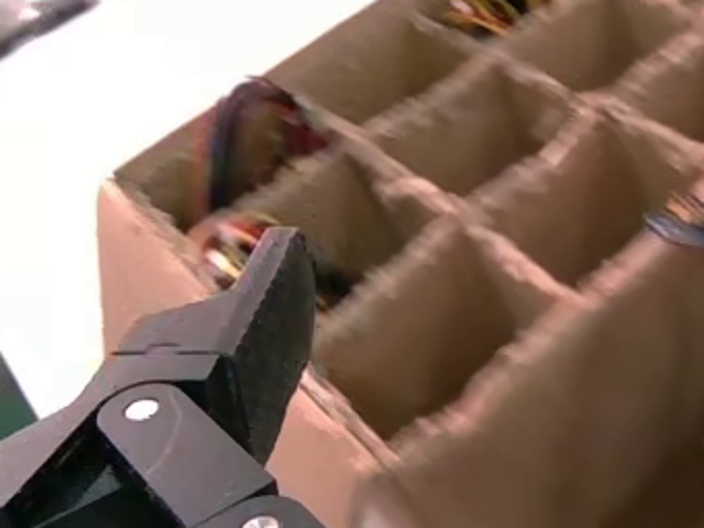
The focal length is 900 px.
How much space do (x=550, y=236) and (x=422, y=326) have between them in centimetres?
7.7

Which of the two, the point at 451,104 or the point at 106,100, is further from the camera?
the point at 106,100

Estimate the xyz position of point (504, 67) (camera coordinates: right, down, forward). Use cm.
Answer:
(8.3, -10.8, 48.1)

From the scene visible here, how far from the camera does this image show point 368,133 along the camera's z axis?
1.545ft

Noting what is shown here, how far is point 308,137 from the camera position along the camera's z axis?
0.498 m

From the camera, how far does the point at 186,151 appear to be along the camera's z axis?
0.508 meters

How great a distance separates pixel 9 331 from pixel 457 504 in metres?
0.610

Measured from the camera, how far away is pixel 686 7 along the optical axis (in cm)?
46.3

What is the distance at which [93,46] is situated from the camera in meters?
1.143

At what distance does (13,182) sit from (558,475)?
0.783 metres

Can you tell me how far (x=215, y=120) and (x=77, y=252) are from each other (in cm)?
44.9

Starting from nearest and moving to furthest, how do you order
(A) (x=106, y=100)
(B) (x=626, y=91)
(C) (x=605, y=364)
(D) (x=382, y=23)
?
(C) (x=605, y=364)
(B) (x=626, y=91)
(D) (x=382, y=23)
(A) (x=106, y=100)

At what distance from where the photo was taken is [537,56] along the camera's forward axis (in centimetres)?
49.9

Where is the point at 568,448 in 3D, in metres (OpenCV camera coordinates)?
(0.086, 0.074, 0.354)

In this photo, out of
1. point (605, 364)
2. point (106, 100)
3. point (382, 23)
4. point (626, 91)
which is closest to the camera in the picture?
point (605, 364)

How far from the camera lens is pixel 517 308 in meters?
0.393

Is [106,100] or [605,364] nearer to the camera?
[605,364]

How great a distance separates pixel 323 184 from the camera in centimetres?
47.3

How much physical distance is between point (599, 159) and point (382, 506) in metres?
0.201

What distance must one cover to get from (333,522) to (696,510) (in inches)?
7.06

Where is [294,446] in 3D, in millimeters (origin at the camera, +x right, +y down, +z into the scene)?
(-20, 67, 351)

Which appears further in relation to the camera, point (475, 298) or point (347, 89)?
point (347, 89)

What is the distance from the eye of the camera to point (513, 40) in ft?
1.603
